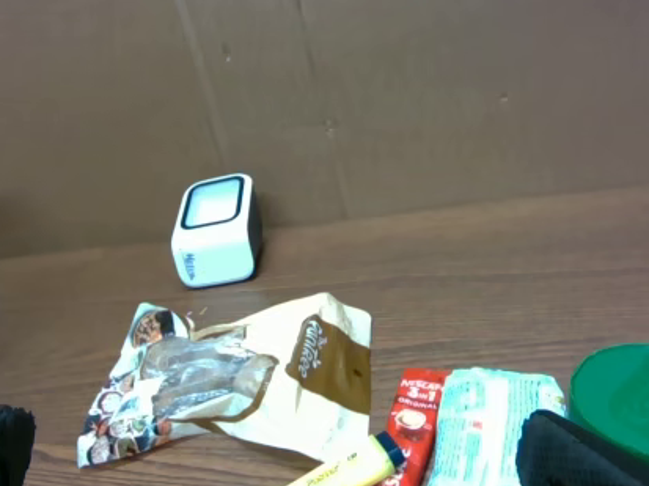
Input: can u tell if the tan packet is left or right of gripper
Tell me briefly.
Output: Left!
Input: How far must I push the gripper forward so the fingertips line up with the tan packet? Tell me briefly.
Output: About 20.9 centimeters along the axis.
